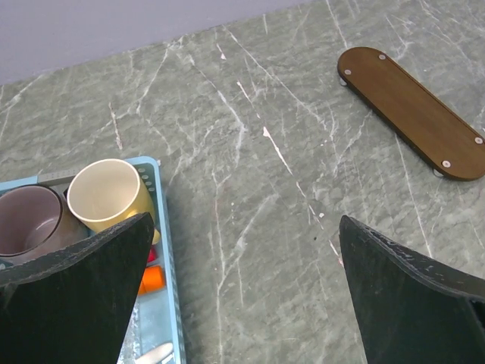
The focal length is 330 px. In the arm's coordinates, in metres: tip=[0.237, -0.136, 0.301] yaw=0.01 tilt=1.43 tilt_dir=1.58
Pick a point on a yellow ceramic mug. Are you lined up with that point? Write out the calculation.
Yellow ceramic mug: at (108, 195)
Going straight down, the gripper lands at: (245, 320)
Gap right in the picture ≈ -0.161 m
Gap up in the picture ≈ 0.117 m
Picture right, in the arm's axes = (cos(yaw), sin(yaw)) = (cos(0.01), sin(0.01)) = (1.000, 0.010)
Picture up, in the arm's axes = (-sin(yaw), cos(yaw)) = (-0.010, 1.000)
Move = gap right × picture right + gap up × picture up = -0.161 × (1.000, 0.010) + 0.117 × (-0.010, 1.000) = (-0.162, 0.115) m
Target = tip + move = (0.237, -0.136) + (-0.162, 0.115) = (0.075, -0.021) m
Length of the move = √((-0.162)² + 0.115²) = 0.199 m
Lined up (within 0.02 m)? 0.199 ≥ 0.02, so no
